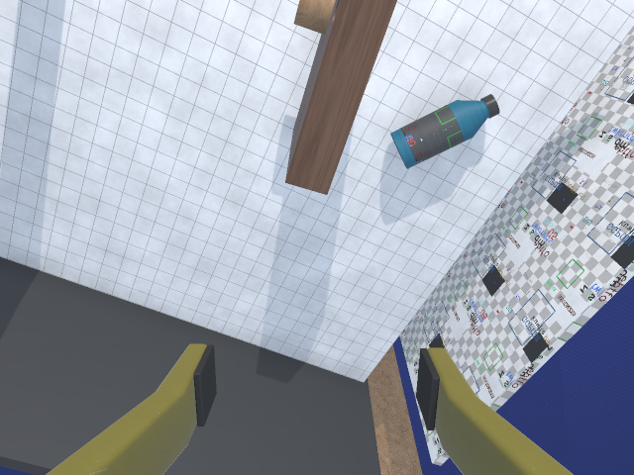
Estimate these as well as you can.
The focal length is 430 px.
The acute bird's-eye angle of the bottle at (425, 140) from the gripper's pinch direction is 29 degrees.
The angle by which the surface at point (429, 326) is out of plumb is 0 degrees.
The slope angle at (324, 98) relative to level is 0 degrees.
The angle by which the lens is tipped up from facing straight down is 29 degrees.
